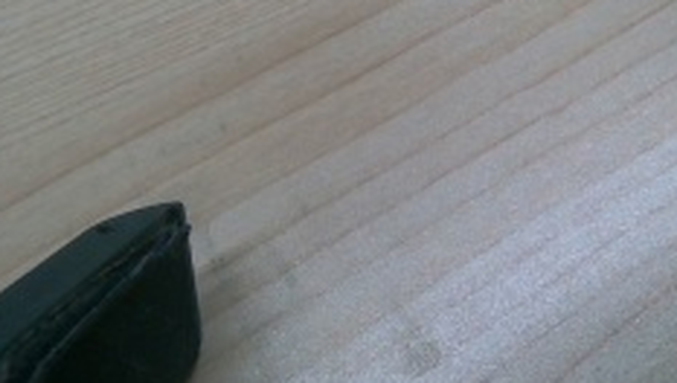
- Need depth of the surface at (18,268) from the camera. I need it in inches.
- I'd say 4.5 inches.
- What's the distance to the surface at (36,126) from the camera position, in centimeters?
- It's 12.4 centimeters away.
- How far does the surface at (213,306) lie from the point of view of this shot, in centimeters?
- Estimated at 10.5 centimeters.
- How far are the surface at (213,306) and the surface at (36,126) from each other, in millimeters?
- They're about 50 millimeters apart.
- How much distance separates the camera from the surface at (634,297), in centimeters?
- Roughly 9.4 centimeters.
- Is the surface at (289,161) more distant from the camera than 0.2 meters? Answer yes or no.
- no
